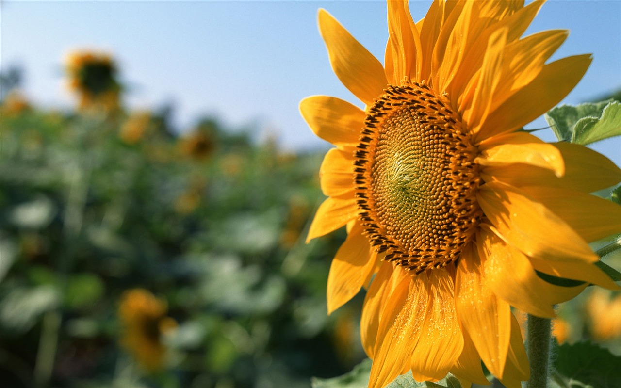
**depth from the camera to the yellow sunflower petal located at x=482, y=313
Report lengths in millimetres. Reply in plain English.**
Looking through the camera, the yellow sunflower petal located at x=482, y=313 is about 523 mm away.

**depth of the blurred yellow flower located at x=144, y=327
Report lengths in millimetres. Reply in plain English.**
Looking through the camera, the blurred yellow flower located at x=144, y=327 is about 1714 mm away.

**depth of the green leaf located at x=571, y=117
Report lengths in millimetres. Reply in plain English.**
Looking through the camera, the green leaf located at x=571, y=117 is about 604 mm away.

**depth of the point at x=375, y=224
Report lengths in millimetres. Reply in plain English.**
Looking through the camera, the point at x=375, y=224 is about 622 mm away.

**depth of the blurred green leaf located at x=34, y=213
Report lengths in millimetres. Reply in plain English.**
Looking through the camera, the blurred green leaf located at x=34, y=213 is about 2063 mm away.

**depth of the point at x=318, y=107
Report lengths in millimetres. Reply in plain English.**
Looking through the camera, the point at x=318, y=107 is about 654 mm away.

